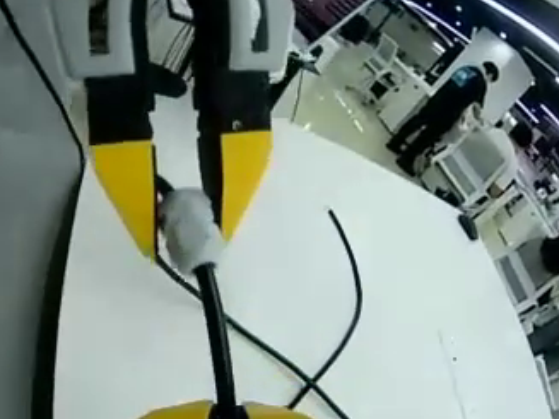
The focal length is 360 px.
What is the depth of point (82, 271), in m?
0.306
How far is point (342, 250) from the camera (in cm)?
52.7
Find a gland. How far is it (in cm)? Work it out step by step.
Pixel: (185, 230)
Opposite edges: (165, 237), (213, 220)
Apparent size = √((213 - 165)² + (237 - 220)²) = 51 px
True size ≈ 1.8 cm
Distance from the camera = focal length · true size / apparent size = 360 · 1.8 / 51 = 12.7 cm
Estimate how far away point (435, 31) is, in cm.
453.5
